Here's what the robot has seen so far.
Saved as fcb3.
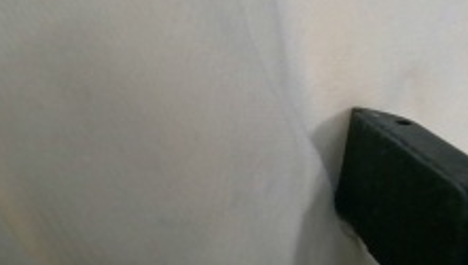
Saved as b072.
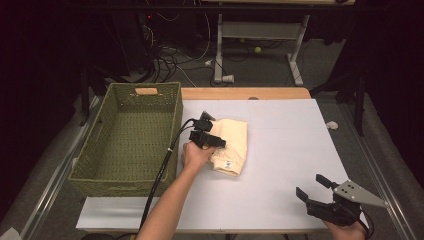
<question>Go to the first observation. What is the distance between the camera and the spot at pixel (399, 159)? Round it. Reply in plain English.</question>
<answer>Close to 4 inches.</answer>
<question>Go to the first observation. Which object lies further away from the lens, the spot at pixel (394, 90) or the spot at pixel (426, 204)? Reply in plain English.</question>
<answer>It's the spot at pixel (394, 90).</answer>
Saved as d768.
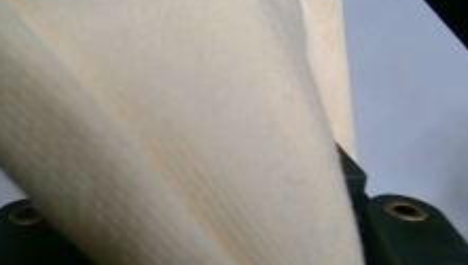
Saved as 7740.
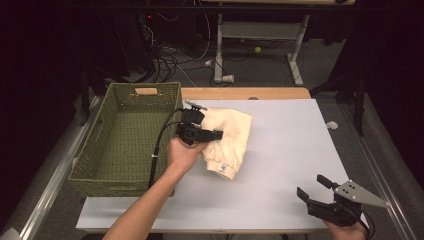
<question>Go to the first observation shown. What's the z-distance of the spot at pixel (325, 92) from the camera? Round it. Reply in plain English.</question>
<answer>Around 5 inches.</answer>
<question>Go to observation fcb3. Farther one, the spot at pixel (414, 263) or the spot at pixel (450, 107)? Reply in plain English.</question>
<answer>the spot at pixel (450, 107)</answer>
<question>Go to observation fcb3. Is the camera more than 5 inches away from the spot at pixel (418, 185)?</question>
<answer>No.</answer>
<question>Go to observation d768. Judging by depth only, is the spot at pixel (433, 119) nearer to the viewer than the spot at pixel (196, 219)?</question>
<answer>No.</answer>
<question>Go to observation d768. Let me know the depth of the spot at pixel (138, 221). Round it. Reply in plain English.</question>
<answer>Looks like 2 inches.</answer>
